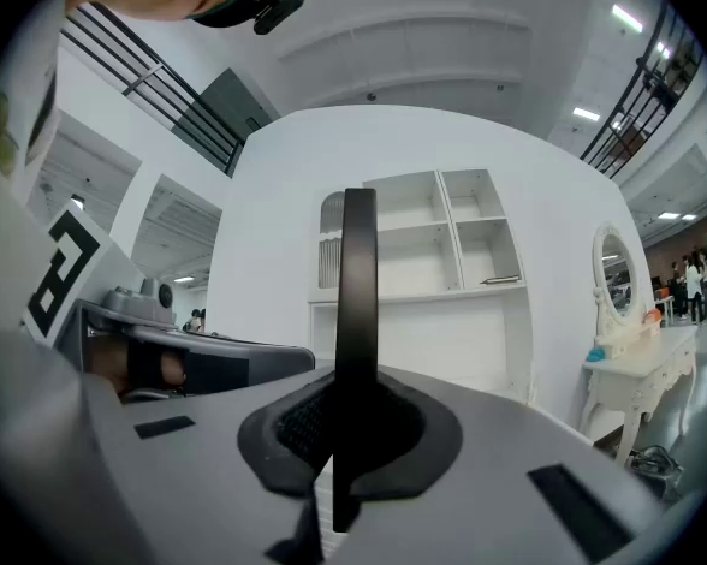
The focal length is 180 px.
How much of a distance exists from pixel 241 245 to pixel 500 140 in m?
2.388

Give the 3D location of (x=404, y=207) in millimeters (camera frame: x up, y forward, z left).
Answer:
(474, 1063, -322)

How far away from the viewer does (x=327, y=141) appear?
1.435m

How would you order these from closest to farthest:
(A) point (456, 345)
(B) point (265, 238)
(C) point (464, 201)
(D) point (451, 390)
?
(D) point (451, 390), (A) point (456, 345), (C) point (464, 201), (B) point (265, 238)

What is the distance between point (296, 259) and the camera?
1221mm

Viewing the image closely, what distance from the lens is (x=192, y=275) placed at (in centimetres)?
335.8

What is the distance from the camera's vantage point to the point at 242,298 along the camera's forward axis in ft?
4.290

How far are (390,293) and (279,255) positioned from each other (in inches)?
33.13

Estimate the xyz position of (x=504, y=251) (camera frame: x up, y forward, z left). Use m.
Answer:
(0.145, 0.726, -0.741)

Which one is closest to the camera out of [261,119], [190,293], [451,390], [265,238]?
[451,390]

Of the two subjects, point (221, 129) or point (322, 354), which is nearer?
point (322, 354)

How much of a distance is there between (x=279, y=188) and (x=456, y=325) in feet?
5.644

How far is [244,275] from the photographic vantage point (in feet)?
4.428

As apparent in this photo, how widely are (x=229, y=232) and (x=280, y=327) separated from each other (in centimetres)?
114.5

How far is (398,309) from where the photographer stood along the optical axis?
3.167ft

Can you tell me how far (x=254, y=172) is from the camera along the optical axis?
1.659 meters

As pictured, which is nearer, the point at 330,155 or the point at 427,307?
the point at 427,307

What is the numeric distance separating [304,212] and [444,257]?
1.025 meters

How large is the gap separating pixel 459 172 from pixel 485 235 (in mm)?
364

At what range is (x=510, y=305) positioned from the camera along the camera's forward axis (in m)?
0.724

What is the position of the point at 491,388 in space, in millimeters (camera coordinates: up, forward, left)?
(-573, 744, -722)

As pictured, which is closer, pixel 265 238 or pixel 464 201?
pixel 464 201

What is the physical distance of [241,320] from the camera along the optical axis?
49.99 inches
